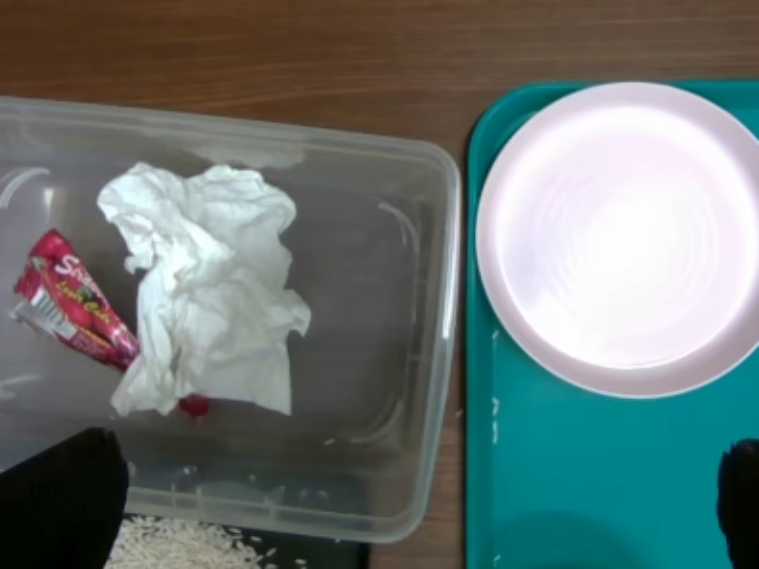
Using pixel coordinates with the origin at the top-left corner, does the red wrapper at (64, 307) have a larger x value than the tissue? no
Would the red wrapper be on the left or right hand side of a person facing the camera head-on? right
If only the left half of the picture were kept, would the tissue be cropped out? no
